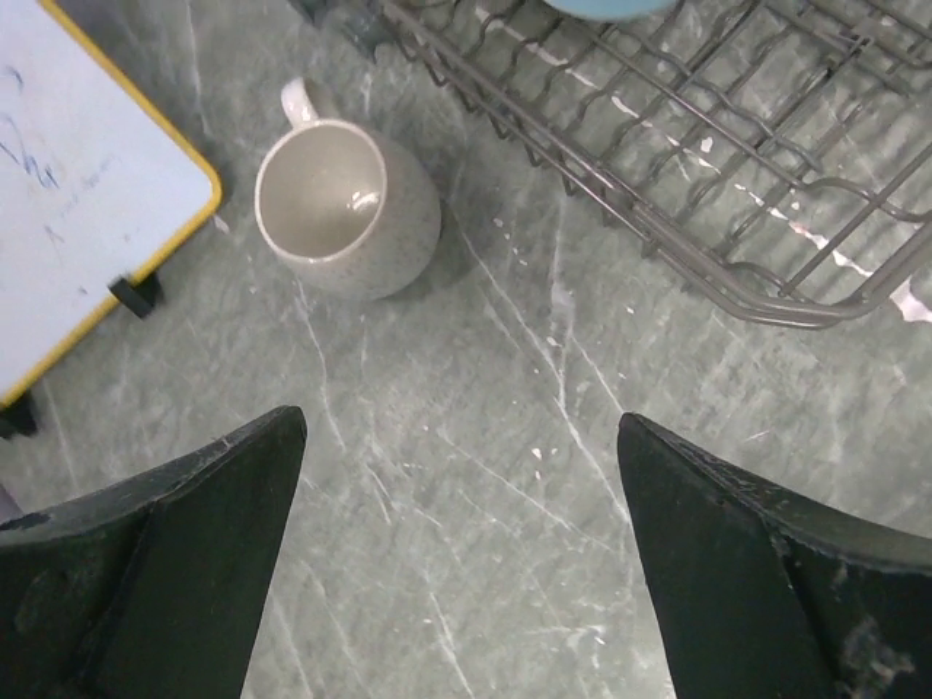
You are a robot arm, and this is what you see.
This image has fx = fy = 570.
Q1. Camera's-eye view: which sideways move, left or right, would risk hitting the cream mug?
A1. left

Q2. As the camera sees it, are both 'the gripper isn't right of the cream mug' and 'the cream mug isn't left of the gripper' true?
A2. no

